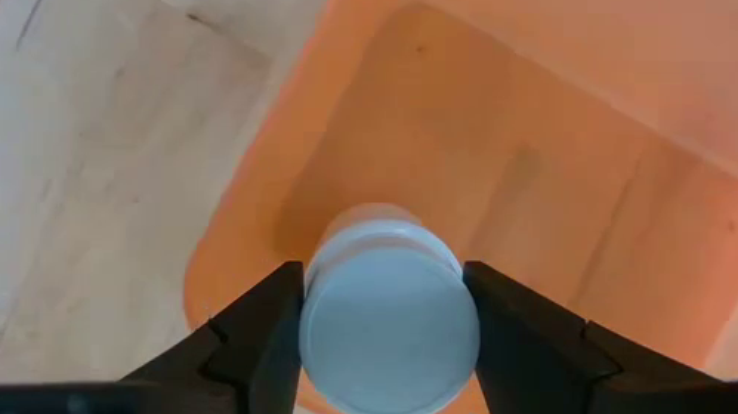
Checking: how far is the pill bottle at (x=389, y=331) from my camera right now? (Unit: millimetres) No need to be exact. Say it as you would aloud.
ninety millimetres
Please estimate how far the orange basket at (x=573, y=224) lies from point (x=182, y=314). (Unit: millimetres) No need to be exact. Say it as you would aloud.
one hundred forty-two millimetres
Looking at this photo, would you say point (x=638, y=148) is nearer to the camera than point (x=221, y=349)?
no
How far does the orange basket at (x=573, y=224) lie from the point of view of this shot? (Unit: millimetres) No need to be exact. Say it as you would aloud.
one hundred seventy-six millimetres
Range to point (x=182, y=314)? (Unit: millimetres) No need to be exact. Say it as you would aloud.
one hundred sixty-four millimetres
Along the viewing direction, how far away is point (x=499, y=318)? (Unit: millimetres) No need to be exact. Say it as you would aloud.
eighty-six millimetres
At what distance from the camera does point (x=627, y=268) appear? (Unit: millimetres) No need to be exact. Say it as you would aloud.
one hundred seventy-nine millimetres
